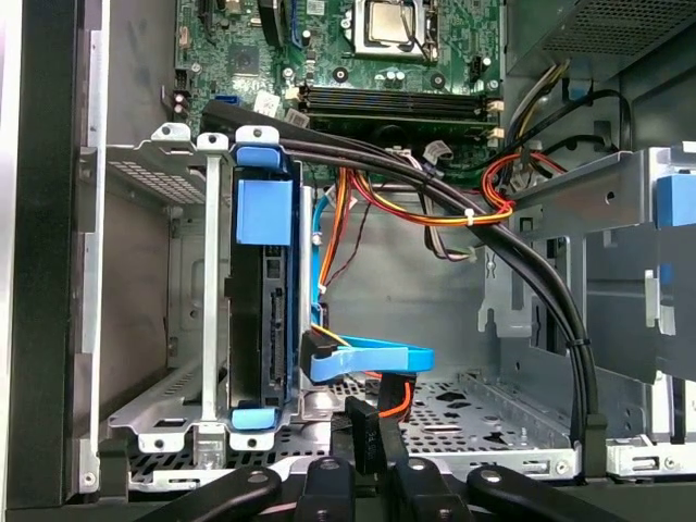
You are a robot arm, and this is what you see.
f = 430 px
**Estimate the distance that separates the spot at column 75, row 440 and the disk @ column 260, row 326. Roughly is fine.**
8 cm.

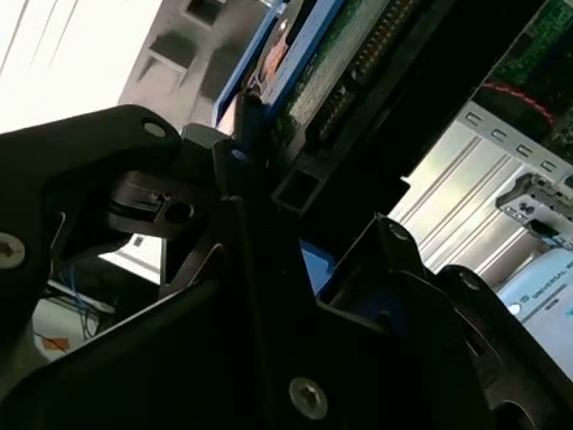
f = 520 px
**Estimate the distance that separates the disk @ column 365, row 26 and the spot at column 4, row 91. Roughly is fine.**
48 cm.

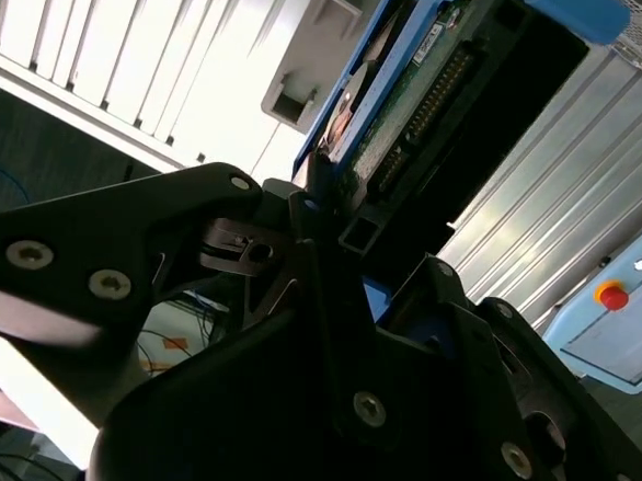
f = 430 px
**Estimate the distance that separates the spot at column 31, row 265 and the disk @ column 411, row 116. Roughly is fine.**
9 cm.

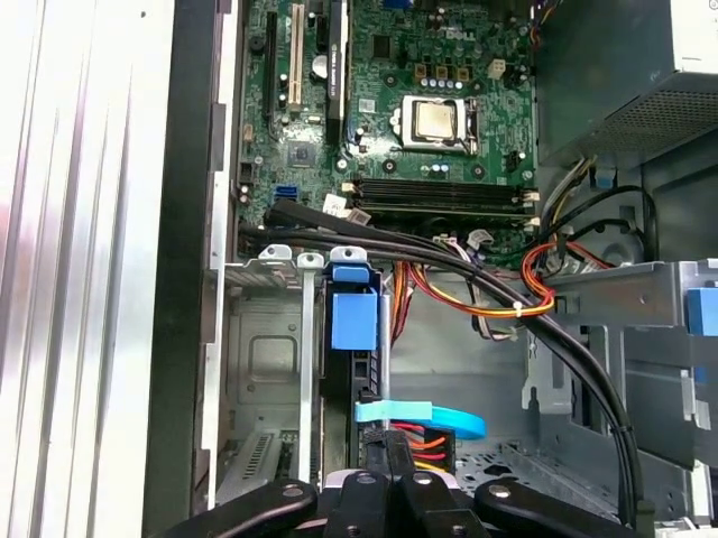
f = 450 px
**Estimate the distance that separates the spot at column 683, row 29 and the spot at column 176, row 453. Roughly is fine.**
33 cm.

